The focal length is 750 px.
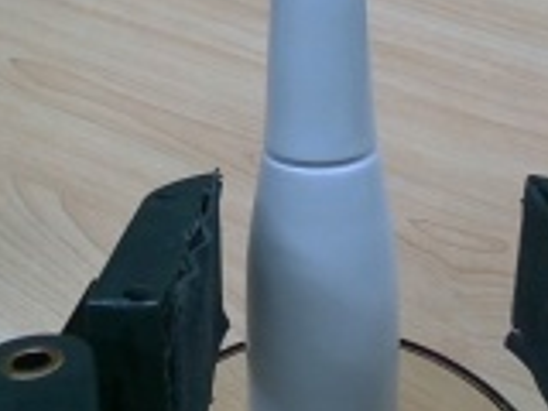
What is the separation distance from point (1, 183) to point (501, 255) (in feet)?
0.62

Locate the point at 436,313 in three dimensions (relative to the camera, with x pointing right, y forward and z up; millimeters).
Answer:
(55, 248, -36)

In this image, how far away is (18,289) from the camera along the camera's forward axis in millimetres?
259

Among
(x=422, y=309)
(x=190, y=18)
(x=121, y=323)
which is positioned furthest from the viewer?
(x=190, y=18)

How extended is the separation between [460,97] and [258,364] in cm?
23.8

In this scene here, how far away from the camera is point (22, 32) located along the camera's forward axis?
0.35 m

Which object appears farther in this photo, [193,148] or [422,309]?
[193,148]

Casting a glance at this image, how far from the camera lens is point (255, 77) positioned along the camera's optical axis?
1.069ft

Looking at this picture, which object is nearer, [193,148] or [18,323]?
[18,323]

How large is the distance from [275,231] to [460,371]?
2.06 inches

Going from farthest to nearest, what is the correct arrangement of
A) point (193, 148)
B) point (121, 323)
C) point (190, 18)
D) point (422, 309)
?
point (190, 18)
point (193, 148)
point (422, 309)
point (121, 323)

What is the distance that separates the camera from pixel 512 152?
0.962 feet

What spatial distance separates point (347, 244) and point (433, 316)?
0.17 metres

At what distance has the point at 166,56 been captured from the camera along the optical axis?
336 millimetres

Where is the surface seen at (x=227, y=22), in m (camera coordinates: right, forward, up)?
(-0.021, 0.351, 0.087)

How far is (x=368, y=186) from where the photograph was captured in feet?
0.30

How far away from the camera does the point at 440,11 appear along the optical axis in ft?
1.15

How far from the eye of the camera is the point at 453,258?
0.26 meters

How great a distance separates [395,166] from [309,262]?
0.21 metres

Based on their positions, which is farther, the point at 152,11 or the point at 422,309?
the point at 152,11

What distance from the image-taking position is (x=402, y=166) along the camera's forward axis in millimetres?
290

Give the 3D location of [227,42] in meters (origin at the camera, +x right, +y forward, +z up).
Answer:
(-0.021, 0.341, 0.075)
